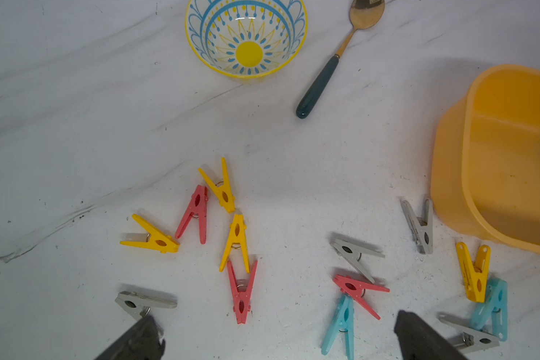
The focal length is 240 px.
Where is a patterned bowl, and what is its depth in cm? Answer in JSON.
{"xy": [213, 23], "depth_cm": 26.7}
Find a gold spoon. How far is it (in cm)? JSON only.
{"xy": [338, 56], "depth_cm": 28.8}
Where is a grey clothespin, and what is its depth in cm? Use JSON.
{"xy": [418, 227], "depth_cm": 25.7}
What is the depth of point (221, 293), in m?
0.245
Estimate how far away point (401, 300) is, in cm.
25.3
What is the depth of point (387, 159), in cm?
27.8
